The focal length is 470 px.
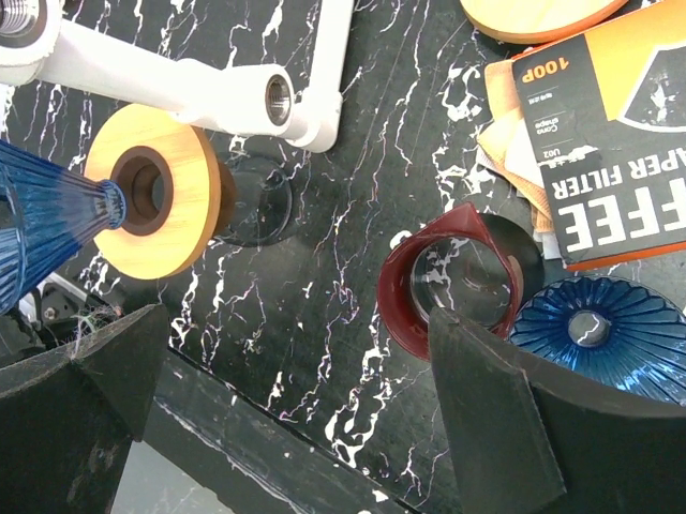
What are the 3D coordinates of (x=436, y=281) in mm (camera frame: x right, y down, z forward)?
(74, 19, 376)

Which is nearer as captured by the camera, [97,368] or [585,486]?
[585,486]

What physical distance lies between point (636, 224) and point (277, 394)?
32.6cm

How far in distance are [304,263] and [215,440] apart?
0.223 m

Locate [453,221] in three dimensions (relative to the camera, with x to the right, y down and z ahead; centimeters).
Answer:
(5.7, -1.8, 24.3)

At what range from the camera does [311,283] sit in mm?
422

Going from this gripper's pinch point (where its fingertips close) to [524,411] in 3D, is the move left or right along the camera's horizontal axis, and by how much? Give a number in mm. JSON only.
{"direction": "right", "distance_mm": 48}

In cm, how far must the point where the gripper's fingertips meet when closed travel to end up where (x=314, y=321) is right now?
27.8

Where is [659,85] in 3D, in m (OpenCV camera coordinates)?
(0.174, -0.095, 0.263)

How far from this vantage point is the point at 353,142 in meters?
0.397

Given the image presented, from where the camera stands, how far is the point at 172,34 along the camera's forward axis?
46.9cm

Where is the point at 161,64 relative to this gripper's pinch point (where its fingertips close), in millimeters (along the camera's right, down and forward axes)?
(-71, -111, 69)

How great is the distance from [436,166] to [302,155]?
0.396ft

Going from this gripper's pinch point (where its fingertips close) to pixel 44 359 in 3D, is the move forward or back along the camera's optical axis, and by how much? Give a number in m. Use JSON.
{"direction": "back", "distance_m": 0.053}

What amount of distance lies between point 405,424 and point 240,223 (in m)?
0.238

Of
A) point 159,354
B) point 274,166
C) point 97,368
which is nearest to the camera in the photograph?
point 97,368

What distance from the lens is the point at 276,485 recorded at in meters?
0.455

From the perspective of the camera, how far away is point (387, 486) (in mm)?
405

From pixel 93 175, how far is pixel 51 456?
0.293m

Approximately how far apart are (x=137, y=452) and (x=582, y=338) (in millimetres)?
489

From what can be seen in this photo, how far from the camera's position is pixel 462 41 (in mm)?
355

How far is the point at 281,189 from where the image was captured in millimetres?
427

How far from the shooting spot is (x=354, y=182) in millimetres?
398

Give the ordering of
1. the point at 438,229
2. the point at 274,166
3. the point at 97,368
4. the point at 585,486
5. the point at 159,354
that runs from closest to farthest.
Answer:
the point at 585,486
the point at 97,368
the point at 159,354
the point at 438,229
the point at 274,166

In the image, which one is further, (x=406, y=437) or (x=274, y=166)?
(x=274, y=166)

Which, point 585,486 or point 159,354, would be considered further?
point 159,354

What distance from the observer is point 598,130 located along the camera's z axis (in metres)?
0.276
